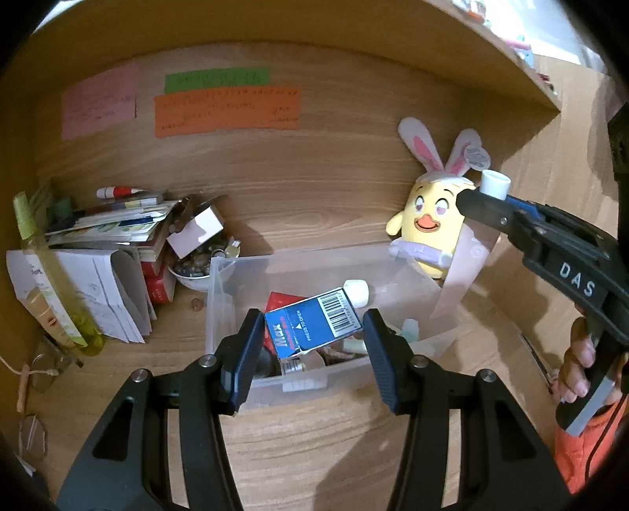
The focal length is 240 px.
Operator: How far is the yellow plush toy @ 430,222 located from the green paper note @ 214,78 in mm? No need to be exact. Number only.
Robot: 380
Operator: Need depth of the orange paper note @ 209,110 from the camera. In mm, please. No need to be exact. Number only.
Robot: 261
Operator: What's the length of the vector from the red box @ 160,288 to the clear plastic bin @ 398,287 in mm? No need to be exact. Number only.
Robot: 337
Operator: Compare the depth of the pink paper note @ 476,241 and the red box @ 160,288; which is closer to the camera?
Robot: pink paper note
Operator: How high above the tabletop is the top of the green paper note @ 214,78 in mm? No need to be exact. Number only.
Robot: 296
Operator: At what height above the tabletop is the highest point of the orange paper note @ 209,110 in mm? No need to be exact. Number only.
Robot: 267
